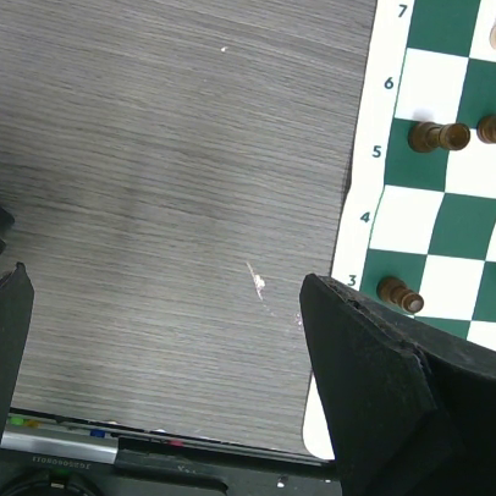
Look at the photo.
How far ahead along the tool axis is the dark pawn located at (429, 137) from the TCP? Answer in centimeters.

11.3 cm

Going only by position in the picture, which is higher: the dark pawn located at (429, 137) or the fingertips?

the dark pawn located at (429, 137)

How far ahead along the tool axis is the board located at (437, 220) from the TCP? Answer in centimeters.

9.3 cm

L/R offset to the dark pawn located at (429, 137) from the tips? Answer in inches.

right by 5.3 in

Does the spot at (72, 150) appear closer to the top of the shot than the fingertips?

yes

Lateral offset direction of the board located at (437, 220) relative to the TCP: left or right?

right

